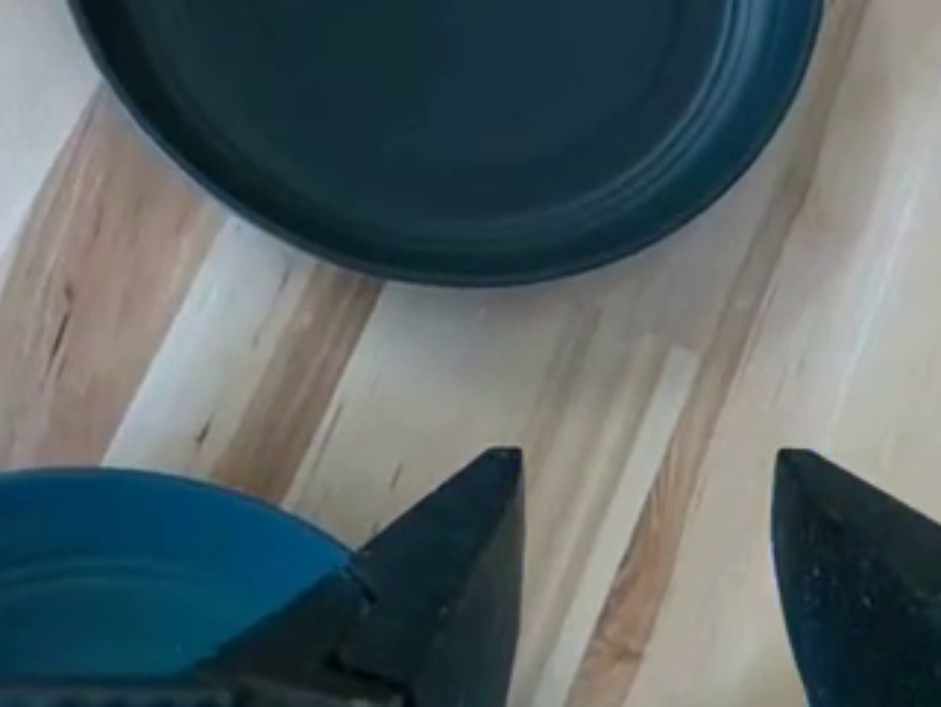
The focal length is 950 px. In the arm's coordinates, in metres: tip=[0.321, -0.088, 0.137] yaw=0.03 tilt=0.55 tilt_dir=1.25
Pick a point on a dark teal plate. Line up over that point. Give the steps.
Dark teal plate: at (57, 570)
Spot straight below the gripper: (501, 489)
Offset right in the image ≈ -0.105 m
Offset up in the image ≈ -0.018 m
Image right, in the arm's axes = (cos(yaw), sin(yaw)) = (cos(0.03), sin(0.03)) = (1.000, 0.030)
Image up, in the arm's axes = (-sin(yaw), cos(yaw)) = (-0.030, 1.000)
Move = offset right * image right + offset up * image up = -0.105 * (1.000, 0.030) + (-0.018) * (-0.030, 1.000) = (-0.104, -0.021) m
Target = tip + move = (0.321, -0.088) + (-0.104, -0.021) = (0.217, -0.109) m
Length of the move = sqrt((-0.104)^2 + (-0.021)^2) = 0.106 m
Lined up before moving (within 0.02 m)? 0.106 >= 0.02, so no
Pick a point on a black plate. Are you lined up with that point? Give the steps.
Black plate: at (447, 1)
Spot straight below the gripper: (501, 489)
Offset right in the image ≈ -0.017 m
Offset up in the image ≈ 0.132 m
Image right, in the arm's axes = (cos(yaw), sin(yaw)) = (cos(0.03), sin(0.03)) = (1.000, 0.030)
Image up, in the arm's axes = (-sin(yaw), cos(yaw)) = (-0.030, 1.000)
Move = offset right * image right + offset up * image up = -0.017 * (1.000, 0.030) + 0.132 * (-0.030, 1.000) = (-0.021, 0.131) m
Target = tip + move = (0.321, -0.088) + (-0.021, 0.131) = (0.300, 0.043) m
Length of the move = sqrt((-0.021)^2 + 0.131^2) = 0.133 m
Lined up (within 0.02 m)? 0.133 >= 0.02, so no
